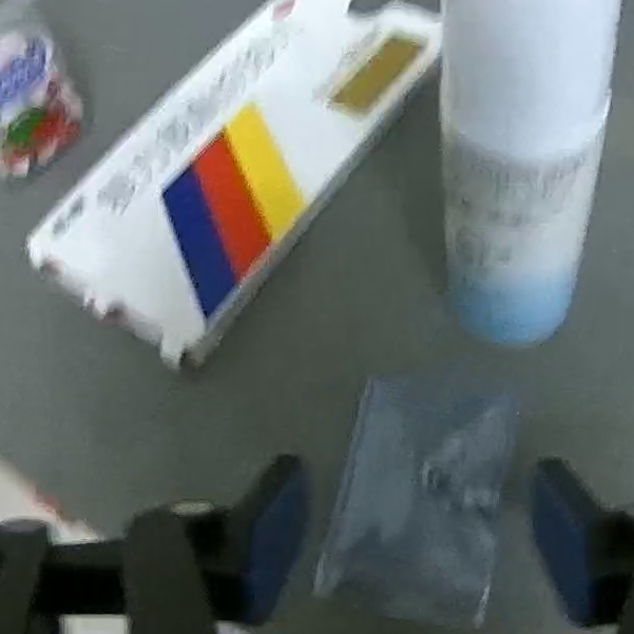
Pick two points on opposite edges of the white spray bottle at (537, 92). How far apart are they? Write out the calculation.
Real size ≈ 3.2 cm
Edges: (440, 83), (609, 100)
Apparent size = √((609 − 440)² + (100 − 83)²) = 170 px
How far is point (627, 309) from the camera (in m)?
0.212
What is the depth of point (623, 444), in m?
0.191
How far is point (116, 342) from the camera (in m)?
0.217
